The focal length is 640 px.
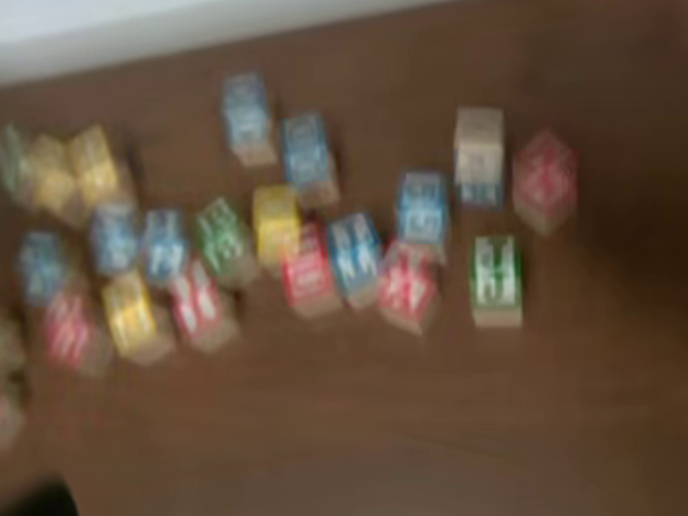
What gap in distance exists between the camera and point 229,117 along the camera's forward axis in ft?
1.661

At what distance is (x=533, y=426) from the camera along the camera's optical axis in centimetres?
37.5

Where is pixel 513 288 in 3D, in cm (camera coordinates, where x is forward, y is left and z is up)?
(38.1, -10.3, -1.9)

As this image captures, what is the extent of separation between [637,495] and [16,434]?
0.422 m

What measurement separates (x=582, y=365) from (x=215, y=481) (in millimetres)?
245

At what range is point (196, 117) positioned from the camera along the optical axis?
0.551 m

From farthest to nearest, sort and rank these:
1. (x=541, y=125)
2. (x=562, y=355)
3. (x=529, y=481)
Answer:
1. (x=541, y=125)
2. (x=562, y=355)
3. (x=529, y=481)

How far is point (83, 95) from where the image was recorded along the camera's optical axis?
1.965ft

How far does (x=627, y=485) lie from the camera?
34.8 centimetres

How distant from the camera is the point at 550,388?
0.381m

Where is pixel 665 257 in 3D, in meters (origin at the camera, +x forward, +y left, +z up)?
(0.394, -0.205, 0.001)

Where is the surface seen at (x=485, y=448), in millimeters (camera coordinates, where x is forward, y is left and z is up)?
(378, -86, -115)

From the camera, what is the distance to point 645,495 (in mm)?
343

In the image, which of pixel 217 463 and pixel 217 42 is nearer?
pixel 217 463

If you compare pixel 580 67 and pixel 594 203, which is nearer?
pixel 594 203

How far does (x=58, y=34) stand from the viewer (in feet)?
1.908

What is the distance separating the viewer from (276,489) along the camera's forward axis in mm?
403

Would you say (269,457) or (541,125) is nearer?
(269,457)

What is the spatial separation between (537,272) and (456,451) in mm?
127

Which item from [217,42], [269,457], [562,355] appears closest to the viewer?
[562,355]

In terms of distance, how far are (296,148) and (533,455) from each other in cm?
26.9

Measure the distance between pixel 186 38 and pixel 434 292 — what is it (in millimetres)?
334

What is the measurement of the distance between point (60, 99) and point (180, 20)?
5.51 inches
